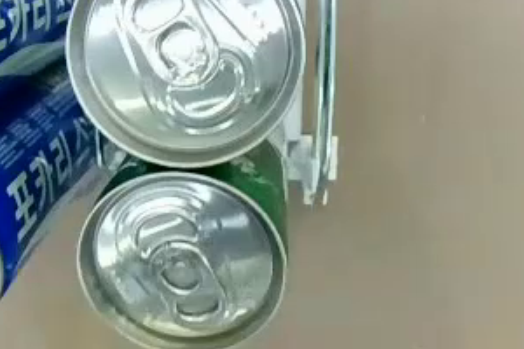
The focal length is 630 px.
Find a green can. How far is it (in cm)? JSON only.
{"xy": [180, 248], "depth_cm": 14.8}
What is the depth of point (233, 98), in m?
0.135
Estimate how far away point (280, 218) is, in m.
0.161
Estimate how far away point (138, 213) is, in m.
0.146
